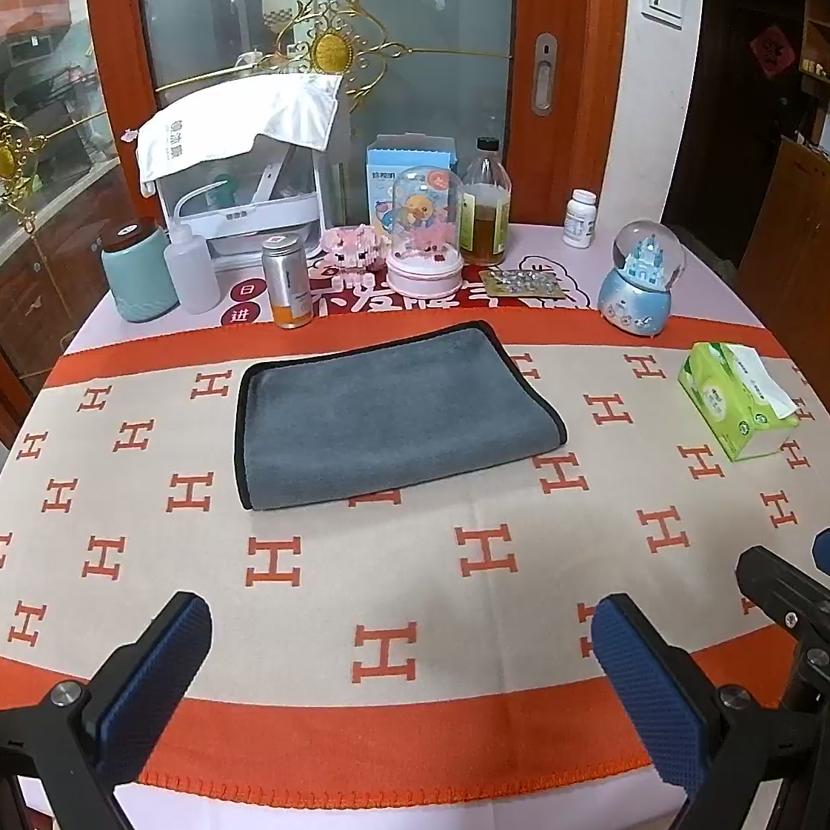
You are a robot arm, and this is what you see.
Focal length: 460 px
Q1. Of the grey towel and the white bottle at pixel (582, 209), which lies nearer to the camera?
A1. The grey towel is closer.

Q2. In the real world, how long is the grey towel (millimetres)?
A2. About 296 millimeters, I think.

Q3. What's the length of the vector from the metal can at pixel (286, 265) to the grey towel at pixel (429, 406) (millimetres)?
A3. Approximately 241 millimeters.

